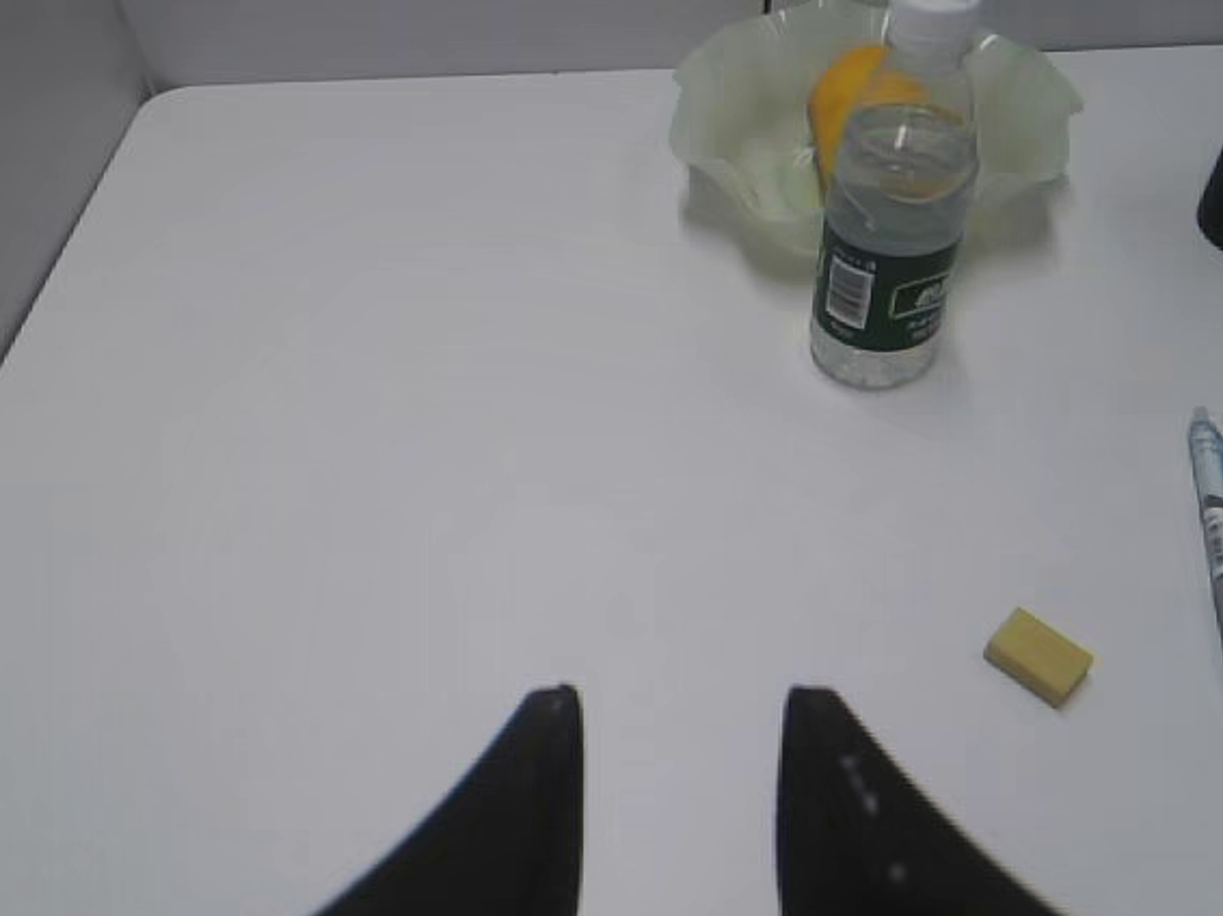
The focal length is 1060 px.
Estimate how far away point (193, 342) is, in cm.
52.7
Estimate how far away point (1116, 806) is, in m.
0.359
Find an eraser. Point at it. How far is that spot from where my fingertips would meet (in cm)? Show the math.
Where the fingertips would meet: at (679, 794), depth ≈ 12.0 cm
Eraser: at (1038, 655), depth ≈ 38.5 cm
Ahead = object depth − fingertip depth = 38.5 − 12.0 = 26.5 cm
Right of the fingertips ≈ 13.5 cm
Down from the fingertips ≈ 2.8 cm
Straight-line distance = √(ahead² + right² + down²) = √(26.5² + 13.5² + 2.8²) = 29.9 cm
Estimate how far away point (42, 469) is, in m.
0.474
